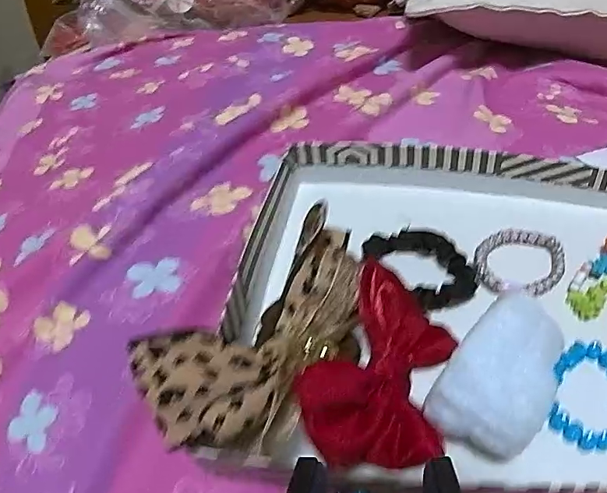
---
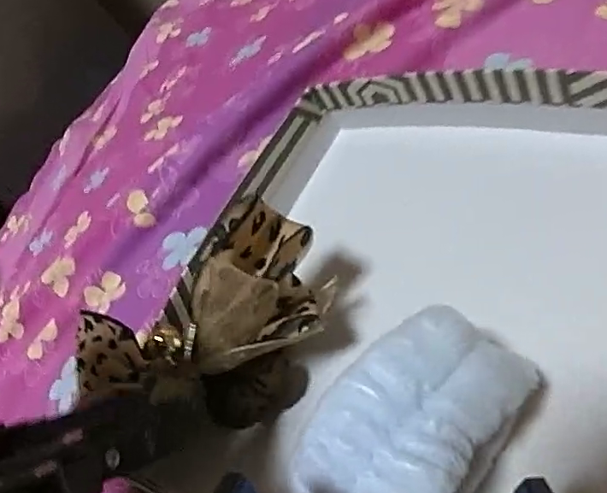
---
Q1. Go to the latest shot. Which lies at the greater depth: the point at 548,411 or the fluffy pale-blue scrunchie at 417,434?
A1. the point at 548,411

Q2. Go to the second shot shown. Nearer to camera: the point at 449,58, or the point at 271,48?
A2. the point at 449,58

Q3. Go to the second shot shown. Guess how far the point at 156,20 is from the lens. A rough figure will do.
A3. 72 cm

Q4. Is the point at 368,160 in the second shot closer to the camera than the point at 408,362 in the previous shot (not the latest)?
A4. no

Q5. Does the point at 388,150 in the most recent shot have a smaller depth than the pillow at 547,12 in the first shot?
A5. yes

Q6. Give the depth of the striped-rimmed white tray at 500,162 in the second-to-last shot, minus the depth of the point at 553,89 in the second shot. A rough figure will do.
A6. 10 cm

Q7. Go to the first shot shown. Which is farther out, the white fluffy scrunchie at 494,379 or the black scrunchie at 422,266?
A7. the black scrunchie

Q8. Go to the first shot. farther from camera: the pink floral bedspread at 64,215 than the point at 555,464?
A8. yes

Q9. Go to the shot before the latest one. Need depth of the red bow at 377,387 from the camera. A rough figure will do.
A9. 21 cm

